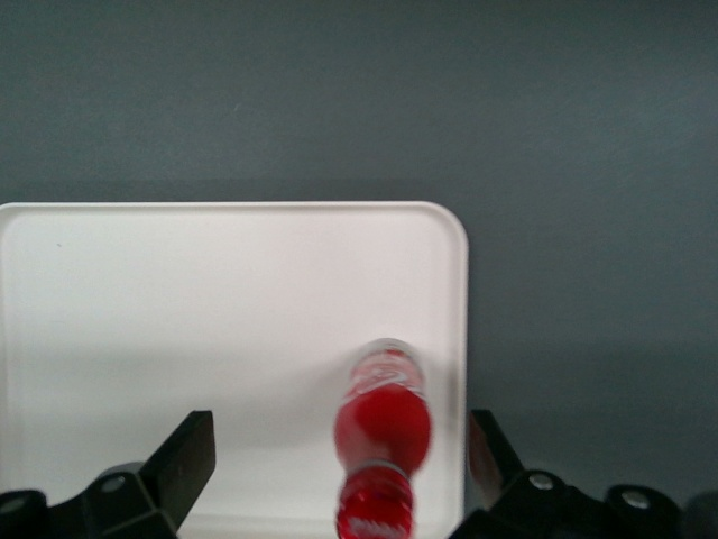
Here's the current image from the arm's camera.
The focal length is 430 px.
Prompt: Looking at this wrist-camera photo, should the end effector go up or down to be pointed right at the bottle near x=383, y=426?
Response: down

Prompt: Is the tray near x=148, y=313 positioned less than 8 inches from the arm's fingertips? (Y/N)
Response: N

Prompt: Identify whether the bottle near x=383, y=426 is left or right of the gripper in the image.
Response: right

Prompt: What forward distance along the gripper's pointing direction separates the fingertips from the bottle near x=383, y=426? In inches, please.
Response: 1.7

